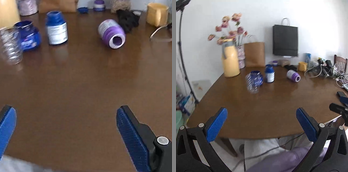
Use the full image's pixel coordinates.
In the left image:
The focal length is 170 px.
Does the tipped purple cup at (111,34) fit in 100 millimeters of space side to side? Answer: yes
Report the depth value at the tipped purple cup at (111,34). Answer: 438 millimeters
